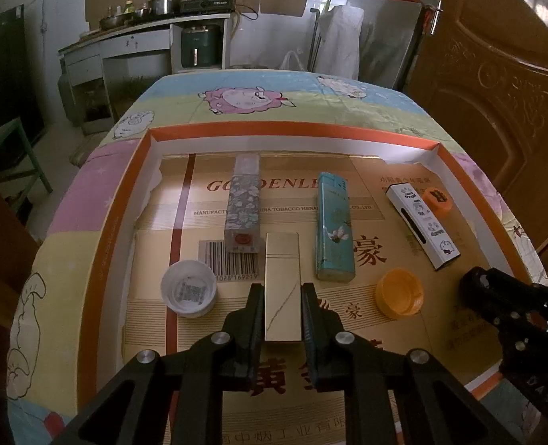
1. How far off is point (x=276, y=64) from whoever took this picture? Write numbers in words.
One hundred sixty-three centimetres.
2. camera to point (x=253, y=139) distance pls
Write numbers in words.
Twenty-one centimetres.
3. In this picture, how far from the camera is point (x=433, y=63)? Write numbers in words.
Sixty-four centimetres.
